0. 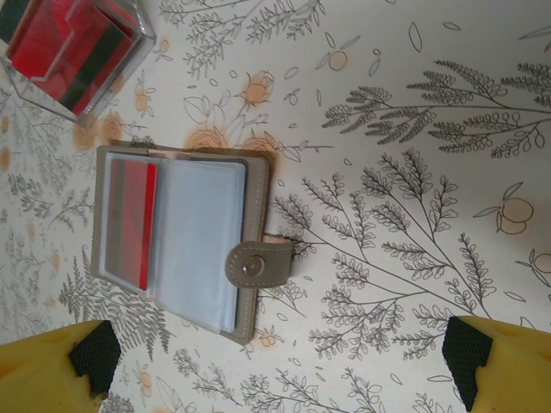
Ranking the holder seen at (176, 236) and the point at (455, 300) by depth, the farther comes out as the holder seen at (176, 236).
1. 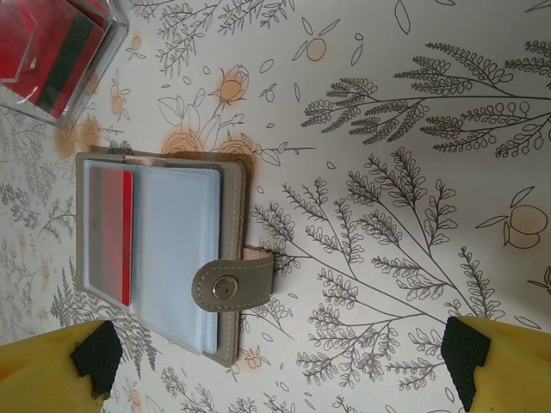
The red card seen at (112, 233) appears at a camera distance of twenty-two centimetres.
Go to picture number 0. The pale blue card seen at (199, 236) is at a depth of nineteen centimetres.
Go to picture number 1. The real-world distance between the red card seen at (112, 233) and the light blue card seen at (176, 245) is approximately seven centimetres.
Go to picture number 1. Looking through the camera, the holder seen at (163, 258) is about nineteen centimetres away.
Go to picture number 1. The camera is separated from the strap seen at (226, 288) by fourteen centimetres.
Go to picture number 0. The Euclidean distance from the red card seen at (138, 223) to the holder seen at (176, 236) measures four centimetres.
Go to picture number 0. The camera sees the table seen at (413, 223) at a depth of fourteen centimetres.
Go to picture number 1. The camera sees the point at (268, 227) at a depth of sixteen centimetres.
